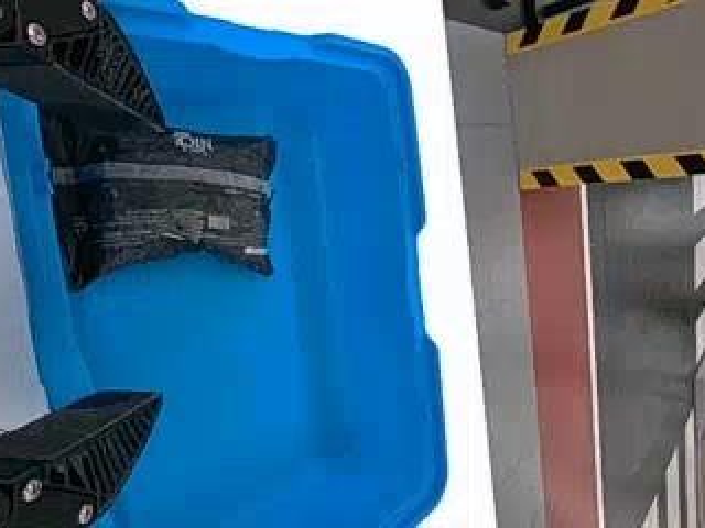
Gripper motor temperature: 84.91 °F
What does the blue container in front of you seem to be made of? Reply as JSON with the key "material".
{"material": "plastic"}
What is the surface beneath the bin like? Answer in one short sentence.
The bin is on a plain white surface.
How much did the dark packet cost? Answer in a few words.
Can't tell from the photo.
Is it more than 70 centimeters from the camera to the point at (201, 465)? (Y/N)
N
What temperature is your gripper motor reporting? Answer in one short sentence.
My gripper motor is reporting 84.91 °F.
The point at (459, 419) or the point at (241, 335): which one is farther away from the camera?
point at (459, 419)
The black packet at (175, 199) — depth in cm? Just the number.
23.7
